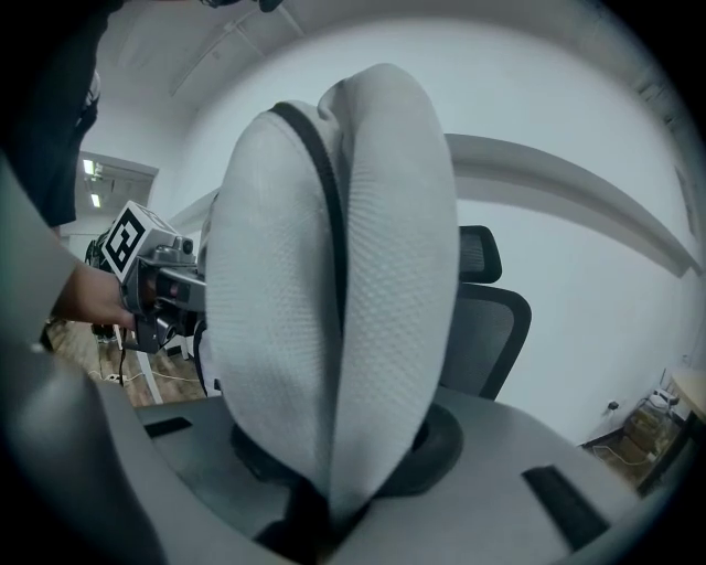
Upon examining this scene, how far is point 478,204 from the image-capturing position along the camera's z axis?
47.0 centimetres

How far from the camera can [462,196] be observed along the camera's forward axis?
48.6 centimetres

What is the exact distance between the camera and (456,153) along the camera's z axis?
0.45m

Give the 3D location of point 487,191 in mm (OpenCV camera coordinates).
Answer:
(469, -325, 452)

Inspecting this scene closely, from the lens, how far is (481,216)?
18.52 inches

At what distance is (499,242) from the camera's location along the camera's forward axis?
454mm

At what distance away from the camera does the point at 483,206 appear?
46.3 cm

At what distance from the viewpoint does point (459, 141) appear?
1.243 ft

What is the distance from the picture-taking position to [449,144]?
16.03 inches

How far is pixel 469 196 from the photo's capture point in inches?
18.82
